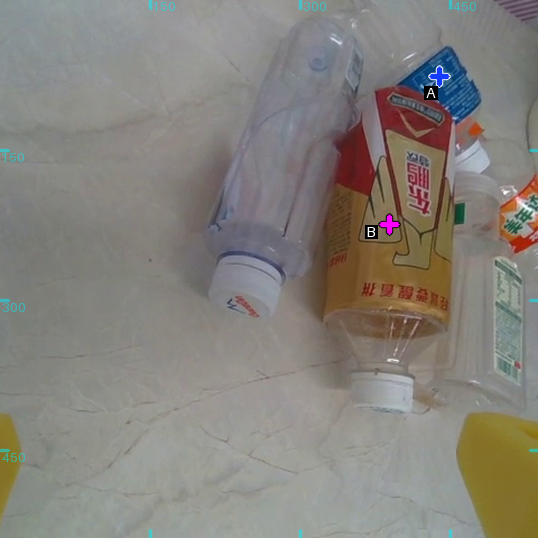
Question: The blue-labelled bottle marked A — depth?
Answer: The z-distance from the camera to the blue-labelled bottle marked A is 289 millimetres.

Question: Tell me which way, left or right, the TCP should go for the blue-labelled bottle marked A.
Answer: The lateral correction needed for the blue-labelled bottle marked A is to the right.

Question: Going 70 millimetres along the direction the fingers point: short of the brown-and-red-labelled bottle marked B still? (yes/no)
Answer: yes

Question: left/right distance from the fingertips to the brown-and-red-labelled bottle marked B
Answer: To line the gripper up with the brown-and-red-labelled bottle marked B, it needs to move 79 millimetres right.

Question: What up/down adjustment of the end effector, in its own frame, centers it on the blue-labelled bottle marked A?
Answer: In the gripper's frame, the blue-labelled bottle marked A sits relative to its pointing line, up or down, at 61 millimetres up.

